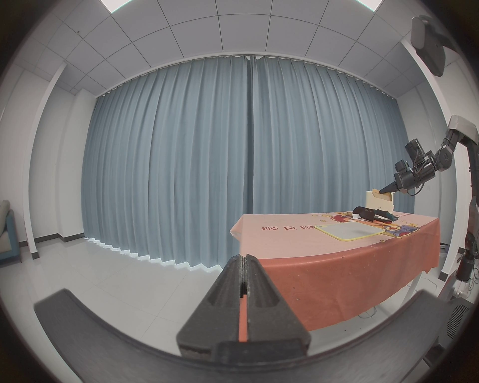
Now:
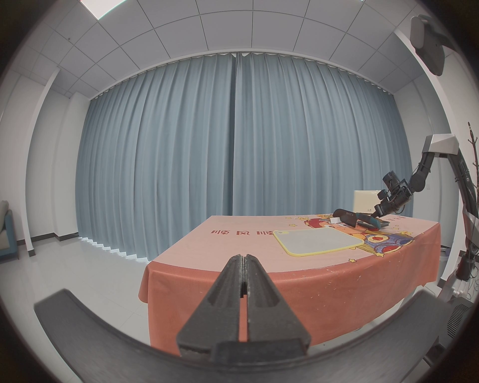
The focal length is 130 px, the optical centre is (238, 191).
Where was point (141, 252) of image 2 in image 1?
[155, 252]
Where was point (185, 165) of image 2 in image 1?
[204, 165]
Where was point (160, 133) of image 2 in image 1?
[176, 132]
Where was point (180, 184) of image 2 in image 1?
[198, 184]
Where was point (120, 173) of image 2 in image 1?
[133, 173]
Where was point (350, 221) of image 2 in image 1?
[368, 216]
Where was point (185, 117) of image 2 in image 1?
[203, 118]
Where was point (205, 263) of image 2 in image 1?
[288, 253]
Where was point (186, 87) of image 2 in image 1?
[202, 87]
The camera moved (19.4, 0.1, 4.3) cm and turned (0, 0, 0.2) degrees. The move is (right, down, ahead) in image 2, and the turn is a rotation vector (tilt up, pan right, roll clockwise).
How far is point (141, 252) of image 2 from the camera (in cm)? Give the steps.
Same point in image 1: (155, 252)
Lens distortion: too large to triangulate
Depth ≈ 132.7 cm
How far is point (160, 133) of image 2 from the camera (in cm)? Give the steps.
Same point in image 1: (176, 132)
Lens distortion: too large to triangulate
Depth ≈ 129.2 cm
